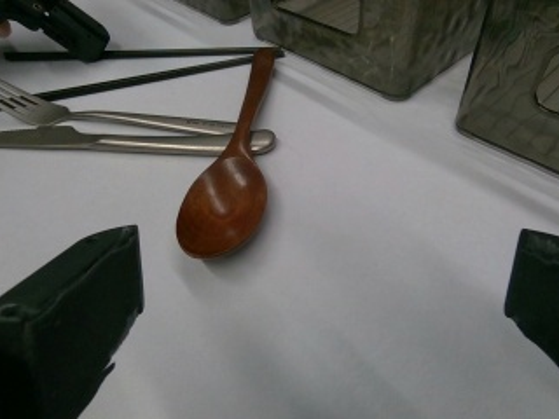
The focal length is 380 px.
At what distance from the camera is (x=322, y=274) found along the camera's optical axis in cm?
16.2

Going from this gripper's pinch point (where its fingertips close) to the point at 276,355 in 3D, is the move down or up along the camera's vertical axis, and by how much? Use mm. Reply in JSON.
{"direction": "down", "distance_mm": 48}

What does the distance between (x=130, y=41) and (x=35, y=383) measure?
340mm

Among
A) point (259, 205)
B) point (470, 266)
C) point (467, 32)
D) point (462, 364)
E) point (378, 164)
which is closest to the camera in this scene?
point (462, 364)

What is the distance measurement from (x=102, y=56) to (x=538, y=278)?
0.34 meters

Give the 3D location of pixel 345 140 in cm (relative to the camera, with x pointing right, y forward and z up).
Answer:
(3.7, 21.6, 3.9)

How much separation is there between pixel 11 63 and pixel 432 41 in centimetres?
34.0

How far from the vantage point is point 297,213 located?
18.5 cm

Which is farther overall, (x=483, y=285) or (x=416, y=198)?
(x=416, y=198)

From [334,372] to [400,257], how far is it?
0.06 meters

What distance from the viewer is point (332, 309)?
0.15 m

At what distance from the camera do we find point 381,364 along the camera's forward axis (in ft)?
0.45

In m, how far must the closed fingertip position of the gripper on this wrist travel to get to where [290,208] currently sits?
0.08

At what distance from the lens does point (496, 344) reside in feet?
0.44

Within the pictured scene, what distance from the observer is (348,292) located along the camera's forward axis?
15.6 cm

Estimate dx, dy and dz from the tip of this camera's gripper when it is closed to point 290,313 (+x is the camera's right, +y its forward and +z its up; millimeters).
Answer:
(-6, 41, -35)

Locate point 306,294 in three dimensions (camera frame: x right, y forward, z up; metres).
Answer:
(0.011, 0.158, -0.035)

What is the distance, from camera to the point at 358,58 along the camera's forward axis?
23.7 cm

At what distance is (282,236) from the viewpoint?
178 millimetres

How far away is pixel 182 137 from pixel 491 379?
0.19 m

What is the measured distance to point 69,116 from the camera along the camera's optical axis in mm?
261

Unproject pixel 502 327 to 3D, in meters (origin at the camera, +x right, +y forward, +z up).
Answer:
(0.083, 0.139, -0.044)

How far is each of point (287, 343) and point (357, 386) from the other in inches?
1.17

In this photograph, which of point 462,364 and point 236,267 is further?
point 236,267

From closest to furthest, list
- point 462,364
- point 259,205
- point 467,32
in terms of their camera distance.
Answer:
point 462,364, point 259,205, point 467,32

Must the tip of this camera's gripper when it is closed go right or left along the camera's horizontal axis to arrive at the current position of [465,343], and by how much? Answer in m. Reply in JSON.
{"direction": "right", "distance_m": 0.058}

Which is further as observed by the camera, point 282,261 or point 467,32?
point 467,32
